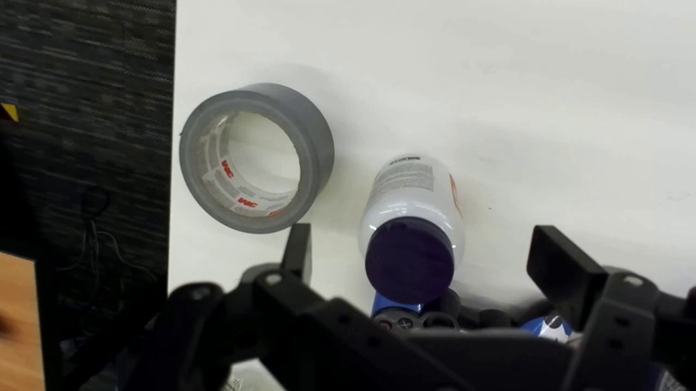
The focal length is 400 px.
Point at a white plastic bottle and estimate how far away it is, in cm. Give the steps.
Pixel: (411, 224)
Opposite edges: (359, 229), (463, 229)
Apparent size = 463 − 359 = 104 px
Actual size ≈ 5.8 cm
Distance from the camera = focal length × actual size ÷ apparent size = 400 × 5.8 ÷ 104 = 22.3 cm
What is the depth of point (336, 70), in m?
0.290
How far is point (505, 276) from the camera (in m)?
0.320
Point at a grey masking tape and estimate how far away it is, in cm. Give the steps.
Pixel: (254, 210)
Opposite edges: (185, 179), (332, 139)
Apparent size = √((332 − 185)² + (179 − 139)²) = 152 px
Actual size ≈ 11.0 cm
Distance from the camera = focal length × actual size ÷ apparent size = 400 × 11.0 ÷ 152 = 28.9 cm
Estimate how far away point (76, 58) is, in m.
1.156
